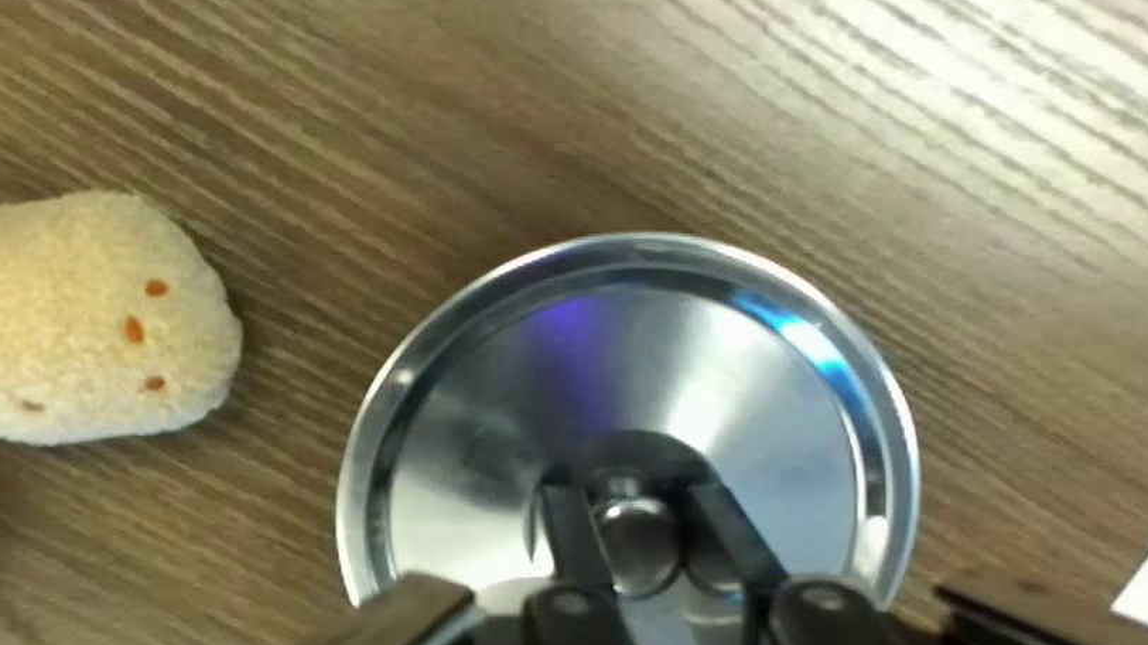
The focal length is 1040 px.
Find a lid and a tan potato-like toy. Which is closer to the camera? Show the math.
Lid: at (641, 357), depth ≈ 18.2 cm
Tan potato-like toy: at (51, 324), depth ≈ 15.9 cm
Depths: 15.9 < 18.2
Answer: tan potato-like toy
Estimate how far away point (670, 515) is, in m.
0.161
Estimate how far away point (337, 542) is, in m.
0.193
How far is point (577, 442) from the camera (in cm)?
18.6
